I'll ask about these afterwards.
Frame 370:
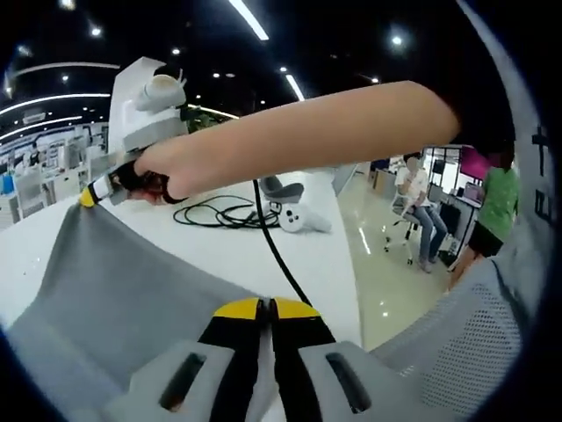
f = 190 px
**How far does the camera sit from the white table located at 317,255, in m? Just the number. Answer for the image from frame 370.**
0.37

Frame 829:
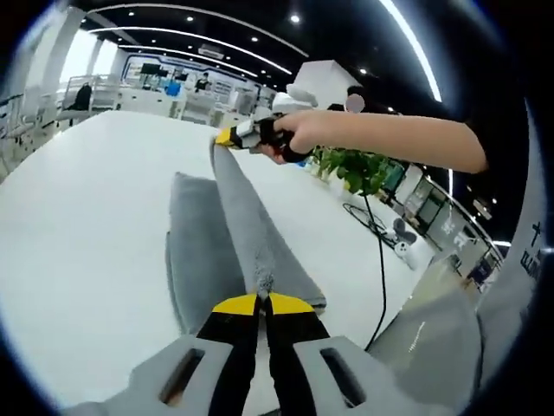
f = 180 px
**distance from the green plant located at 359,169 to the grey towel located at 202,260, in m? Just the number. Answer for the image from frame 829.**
0.74

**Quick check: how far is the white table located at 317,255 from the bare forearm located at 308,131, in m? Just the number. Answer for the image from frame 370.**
0.30

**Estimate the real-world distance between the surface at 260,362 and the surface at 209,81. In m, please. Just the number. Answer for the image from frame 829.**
6.65

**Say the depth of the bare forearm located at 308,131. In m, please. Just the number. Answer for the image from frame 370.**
0.12

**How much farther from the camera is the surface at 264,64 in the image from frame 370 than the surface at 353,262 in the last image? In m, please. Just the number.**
2.62

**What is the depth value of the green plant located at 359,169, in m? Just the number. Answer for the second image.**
0.73

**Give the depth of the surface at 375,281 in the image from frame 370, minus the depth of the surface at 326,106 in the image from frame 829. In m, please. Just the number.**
-1.44

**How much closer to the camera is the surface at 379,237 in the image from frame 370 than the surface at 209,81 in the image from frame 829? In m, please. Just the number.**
2.36

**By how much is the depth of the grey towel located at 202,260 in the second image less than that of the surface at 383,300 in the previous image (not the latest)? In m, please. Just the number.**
1.06

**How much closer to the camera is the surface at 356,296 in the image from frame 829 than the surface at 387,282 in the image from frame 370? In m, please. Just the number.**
1.20

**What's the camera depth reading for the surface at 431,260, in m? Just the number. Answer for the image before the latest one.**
1.62

